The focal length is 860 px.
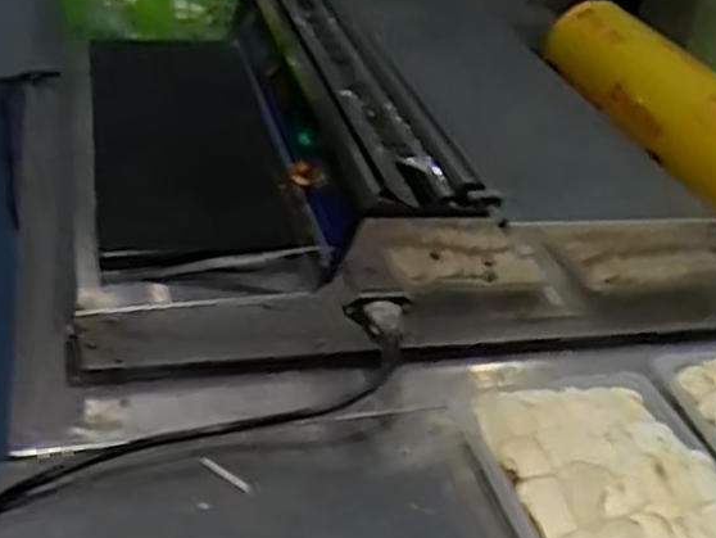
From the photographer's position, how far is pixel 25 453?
491mm

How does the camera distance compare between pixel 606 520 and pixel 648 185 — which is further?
pixel 648 185

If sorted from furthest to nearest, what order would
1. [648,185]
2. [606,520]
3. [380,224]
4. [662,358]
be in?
[648,185] > [662,358] > [380,224] > [606,520]

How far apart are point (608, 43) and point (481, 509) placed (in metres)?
0.558

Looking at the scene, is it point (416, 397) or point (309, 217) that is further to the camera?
point (309, 217)

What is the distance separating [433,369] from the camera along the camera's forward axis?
0.591 meters

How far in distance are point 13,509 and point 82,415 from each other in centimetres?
7.7

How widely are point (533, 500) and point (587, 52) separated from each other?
56.0cm

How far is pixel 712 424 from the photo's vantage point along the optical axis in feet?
1.781

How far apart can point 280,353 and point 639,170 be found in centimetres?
41.9

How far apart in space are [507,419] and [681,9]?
68.6 cm

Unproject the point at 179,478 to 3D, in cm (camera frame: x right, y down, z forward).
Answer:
(-10.1, 11.8, 48.7)

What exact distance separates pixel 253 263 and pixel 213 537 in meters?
0.177

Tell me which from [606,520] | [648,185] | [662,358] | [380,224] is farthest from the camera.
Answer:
[648,185]

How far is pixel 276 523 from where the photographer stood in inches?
18.27

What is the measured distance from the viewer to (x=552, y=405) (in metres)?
0.532

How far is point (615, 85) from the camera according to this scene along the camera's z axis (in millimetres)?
852

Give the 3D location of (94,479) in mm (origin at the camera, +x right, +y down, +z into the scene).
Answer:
(-144, 116, 478)

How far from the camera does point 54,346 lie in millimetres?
525

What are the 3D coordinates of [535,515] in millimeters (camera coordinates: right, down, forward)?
(98, 136, 459)

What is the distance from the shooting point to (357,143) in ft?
1.928

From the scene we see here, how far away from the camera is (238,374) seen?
56.1cm
